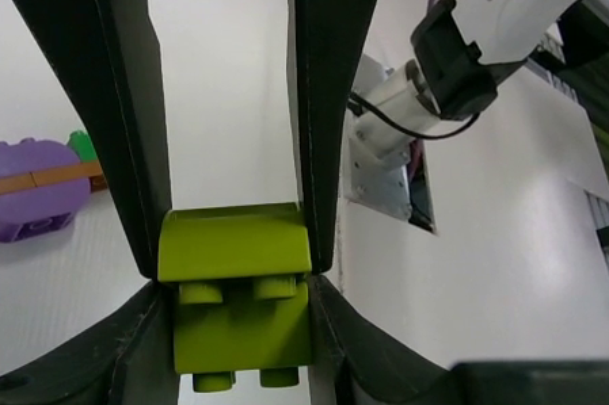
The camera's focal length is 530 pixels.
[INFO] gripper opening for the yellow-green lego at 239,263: 3 cm.
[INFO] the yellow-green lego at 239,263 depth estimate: 11 cm.
